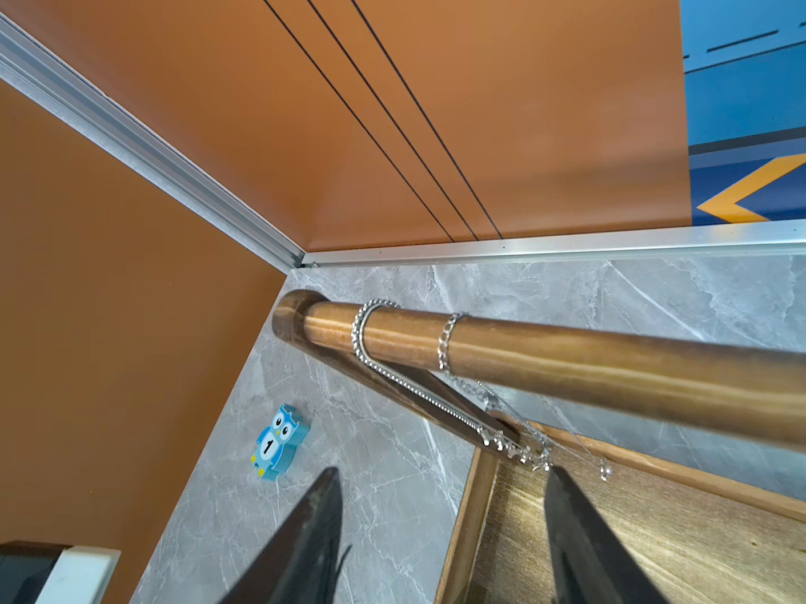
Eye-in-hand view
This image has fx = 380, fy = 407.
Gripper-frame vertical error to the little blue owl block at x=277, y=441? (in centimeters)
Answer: 29 centimeters down
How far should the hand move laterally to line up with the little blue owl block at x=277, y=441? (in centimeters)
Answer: 20 centimeters left
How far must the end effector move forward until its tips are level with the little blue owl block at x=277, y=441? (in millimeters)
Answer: 259 millimeters
